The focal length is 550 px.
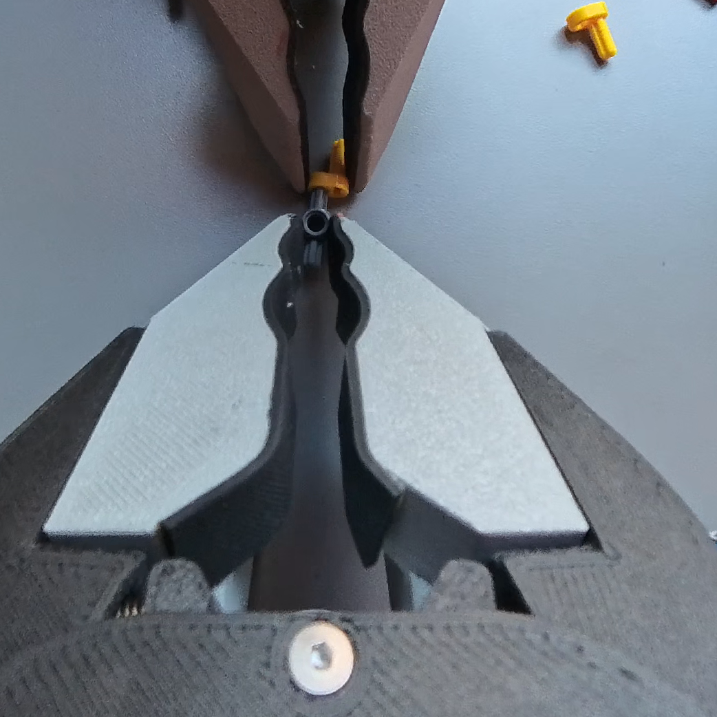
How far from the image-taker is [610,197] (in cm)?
15.7

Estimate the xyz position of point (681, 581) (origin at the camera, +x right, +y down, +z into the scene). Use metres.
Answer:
(0.034, 0.023, 0.067)

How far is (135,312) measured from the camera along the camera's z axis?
145mm

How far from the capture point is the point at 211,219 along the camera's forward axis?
0.489 ft

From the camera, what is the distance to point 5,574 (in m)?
0.061

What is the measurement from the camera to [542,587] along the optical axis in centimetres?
6.5

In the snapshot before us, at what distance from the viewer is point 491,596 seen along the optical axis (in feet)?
0.210

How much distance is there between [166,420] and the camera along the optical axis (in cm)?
7.8

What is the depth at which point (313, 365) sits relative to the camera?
147mm

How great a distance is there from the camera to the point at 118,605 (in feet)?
0.199
